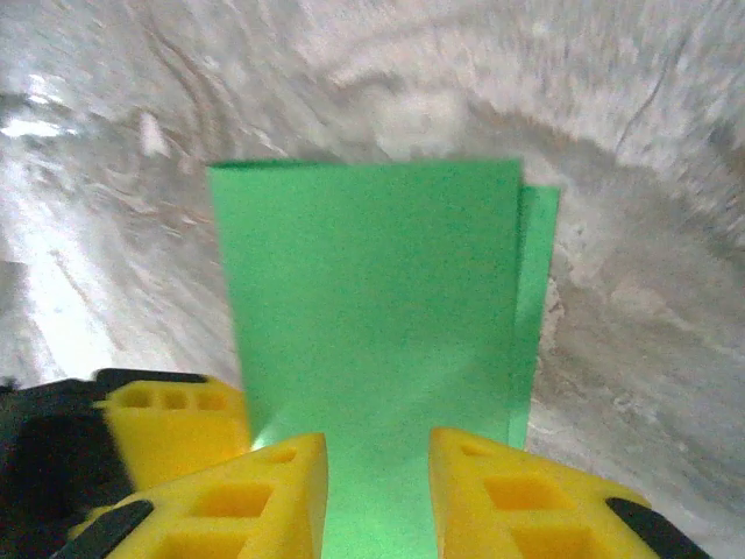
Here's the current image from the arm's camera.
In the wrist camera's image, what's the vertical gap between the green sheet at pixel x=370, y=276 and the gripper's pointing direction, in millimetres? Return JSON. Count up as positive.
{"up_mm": 23}
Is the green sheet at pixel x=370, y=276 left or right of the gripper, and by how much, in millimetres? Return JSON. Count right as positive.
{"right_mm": -2}
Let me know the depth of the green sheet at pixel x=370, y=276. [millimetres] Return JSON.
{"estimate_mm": 116}
